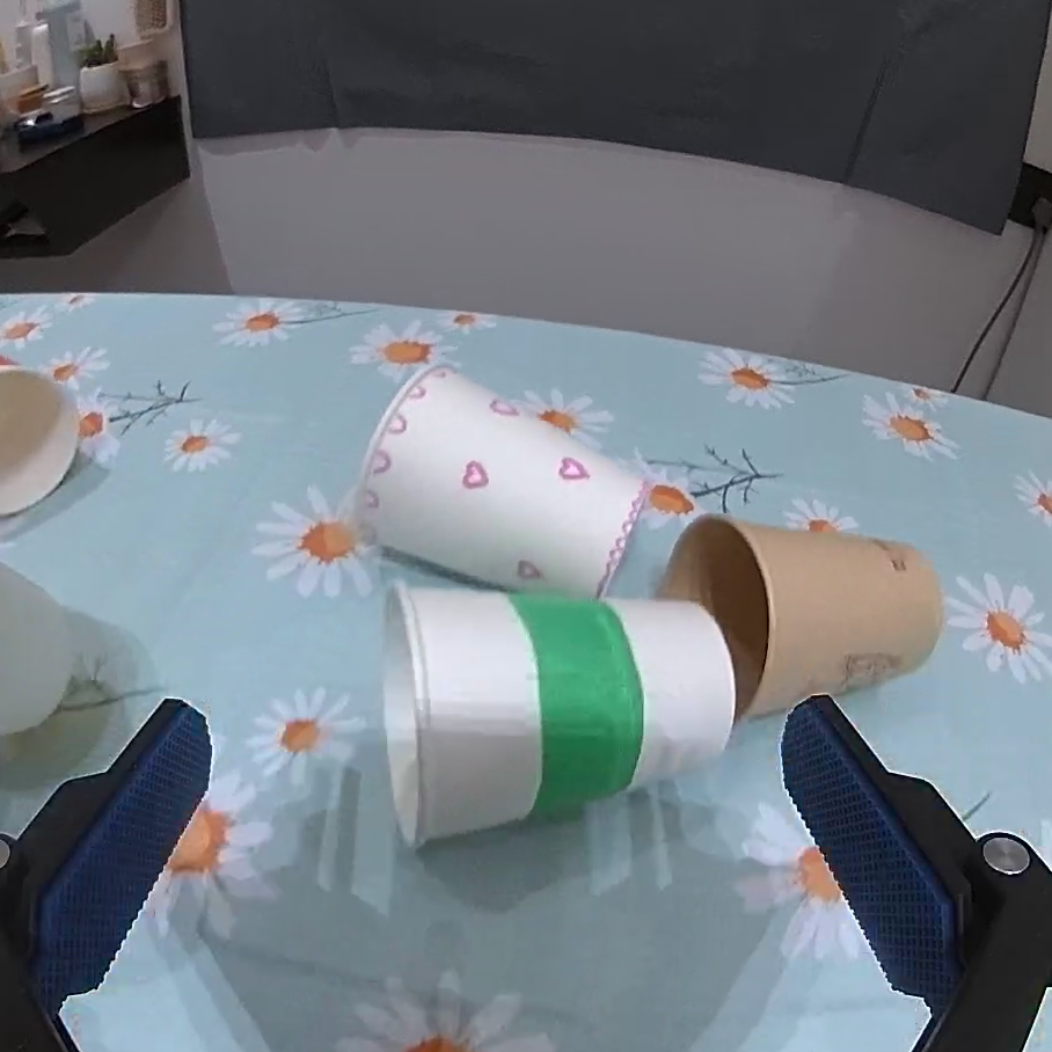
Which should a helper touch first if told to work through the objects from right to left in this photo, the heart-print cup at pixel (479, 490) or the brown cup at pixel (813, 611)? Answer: the brown cup
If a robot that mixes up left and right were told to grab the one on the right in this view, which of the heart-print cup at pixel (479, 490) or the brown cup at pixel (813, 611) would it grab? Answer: the heart-print cup
